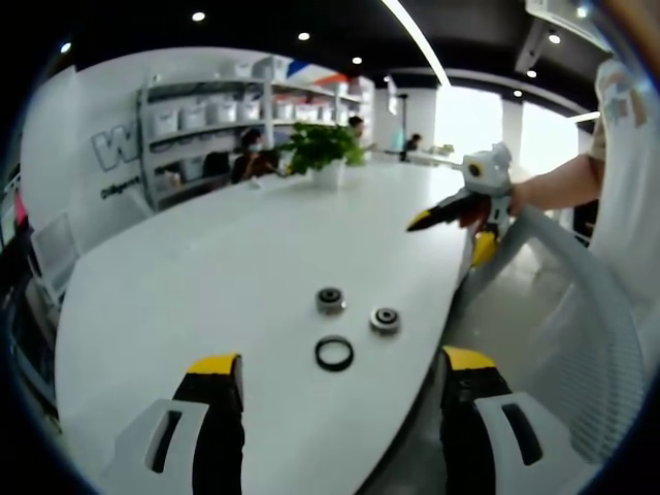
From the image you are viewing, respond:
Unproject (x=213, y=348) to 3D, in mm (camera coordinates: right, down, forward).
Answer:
(-165, 127, 243)

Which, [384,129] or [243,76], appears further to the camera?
[384,129]

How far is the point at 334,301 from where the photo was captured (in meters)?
0.302

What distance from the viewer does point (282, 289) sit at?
353 mm

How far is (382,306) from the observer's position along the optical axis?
31.5 cm

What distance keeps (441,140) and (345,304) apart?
5.341 metres

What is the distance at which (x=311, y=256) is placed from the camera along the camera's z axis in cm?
44.5

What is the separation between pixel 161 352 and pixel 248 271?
0.741ft

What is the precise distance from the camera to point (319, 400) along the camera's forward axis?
193 millimetres

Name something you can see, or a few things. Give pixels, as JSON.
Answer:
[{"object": "ring", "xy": [335, 353]}]

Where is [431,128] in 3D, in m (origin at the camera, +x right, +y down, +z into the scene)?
(2.246, -2.959, 4.232)

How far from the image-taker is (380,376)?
0.710 feet

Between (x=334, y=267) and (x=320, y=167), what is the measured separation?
0.584 meters

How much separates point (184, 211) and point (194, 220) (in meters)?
0.191

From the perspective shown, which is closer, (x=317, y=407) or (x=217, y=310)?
(x=317, y=407)

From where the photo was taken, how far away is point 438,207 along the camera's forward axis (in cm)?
32.5

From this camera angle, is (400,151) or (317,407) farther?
(400,151)

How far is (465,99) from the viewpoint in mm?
3501
